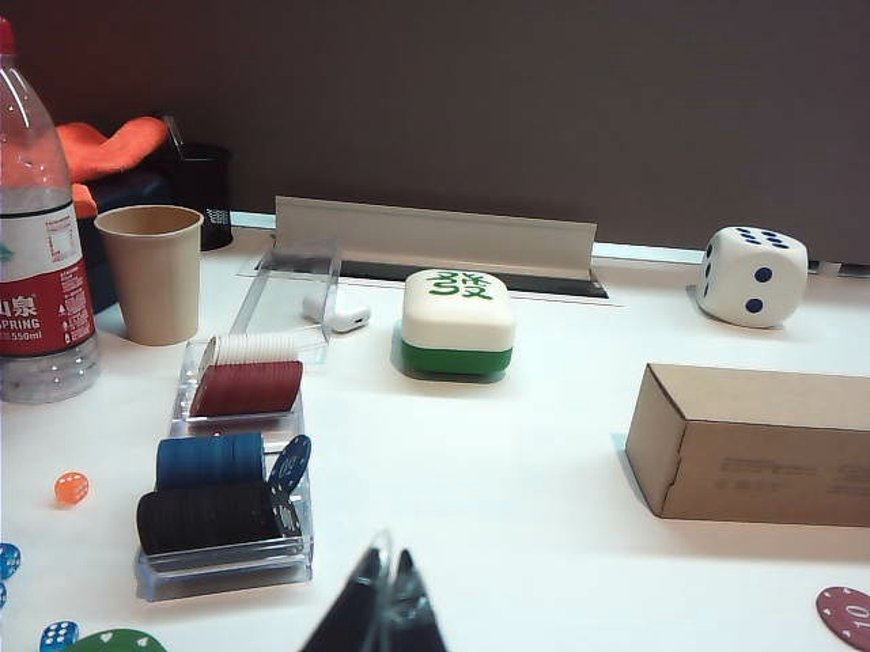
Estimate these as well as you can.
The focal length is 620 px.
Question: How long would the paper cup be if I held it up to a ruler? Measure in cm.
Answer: 10.9 cm

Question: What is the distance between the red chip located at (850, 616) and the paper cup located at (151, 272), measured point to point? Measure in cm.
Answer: 47.6 cm

